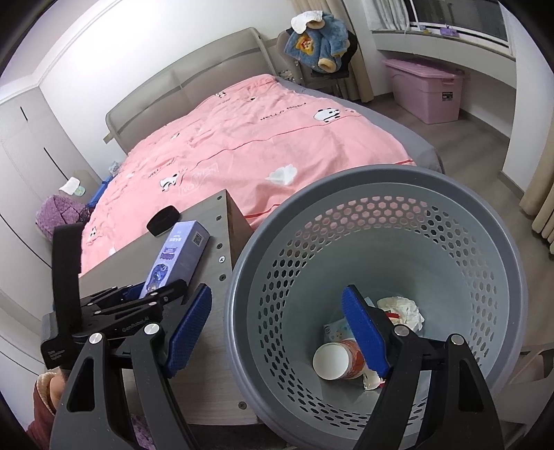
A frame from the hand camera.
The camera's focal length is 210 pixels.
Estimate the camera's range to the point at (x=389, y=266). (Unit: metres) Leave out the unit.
0.288

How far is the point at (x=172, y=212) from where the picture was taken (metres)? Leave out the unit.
0.319

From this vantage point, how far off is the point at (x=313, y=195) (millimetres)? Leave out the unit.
220

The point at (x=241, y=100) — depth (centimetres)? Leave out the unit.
116.6

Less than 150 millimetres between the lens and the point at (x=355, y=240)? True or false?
False.

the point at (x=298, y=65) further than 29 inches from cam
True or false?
True.

